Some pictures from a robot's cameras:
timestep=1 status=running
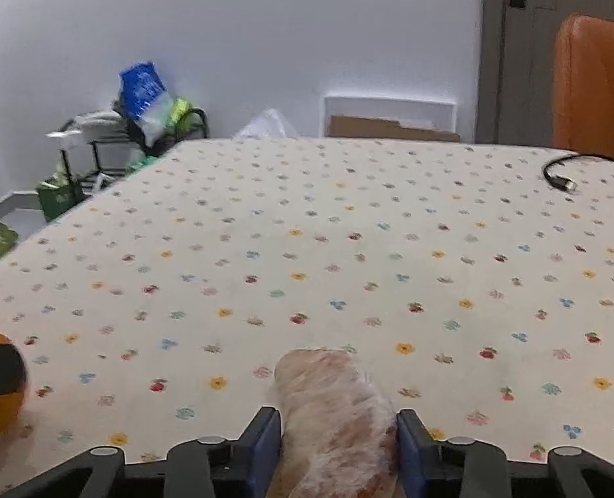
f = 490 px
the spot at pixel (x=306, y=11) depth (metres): 1.60
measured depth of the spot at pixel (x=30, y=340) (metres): 0.24
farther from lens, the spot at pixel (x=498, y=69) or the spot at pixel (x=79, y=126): spot at pixel (x=79, y=126)
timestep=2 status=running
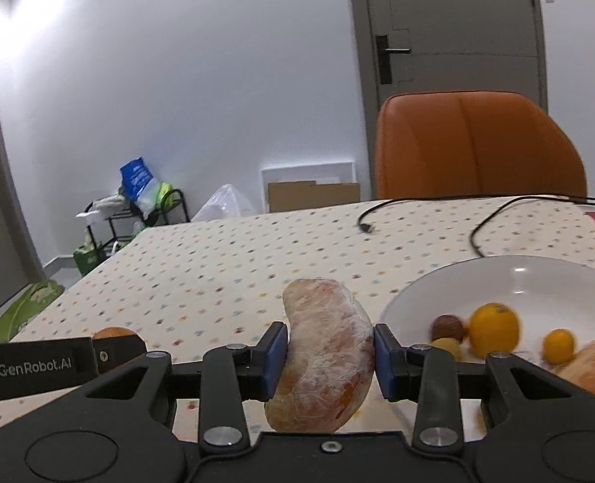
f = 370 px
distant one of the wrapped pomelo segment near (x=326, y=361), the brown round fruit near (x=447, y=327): brown round fruit
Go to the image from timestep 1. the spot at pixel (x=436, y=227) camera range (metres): 0.31
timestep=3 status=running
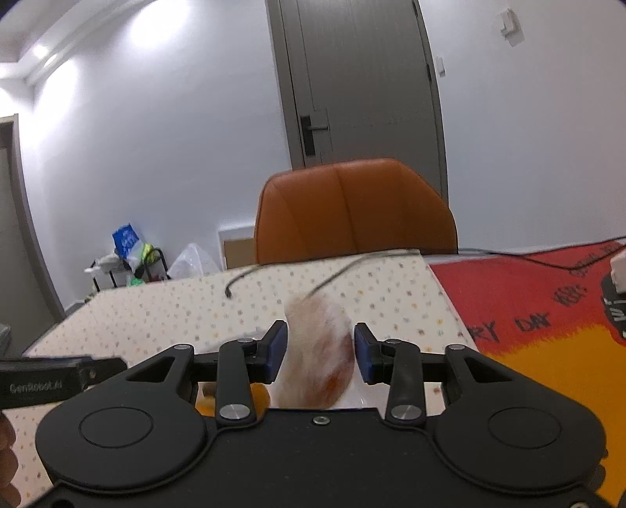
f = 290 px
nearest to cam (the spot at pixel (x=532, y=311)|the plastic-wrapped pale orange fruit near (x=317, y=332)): plastic-wrapped pale orange fruit near (x=317, y=332)
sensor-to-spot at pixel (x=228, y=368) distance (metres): 0.08
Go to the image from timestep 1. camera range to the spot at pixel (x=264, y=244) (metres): 0.31
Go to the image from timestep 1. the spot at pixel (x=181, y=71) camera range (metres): 1.84
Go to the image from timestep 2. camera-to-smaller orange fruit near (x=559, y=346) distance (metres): 0.19
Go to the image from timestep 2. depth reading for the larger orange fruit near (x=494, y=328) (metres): 0.21
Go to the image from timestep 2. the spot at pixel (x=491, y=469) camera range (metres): 0.04
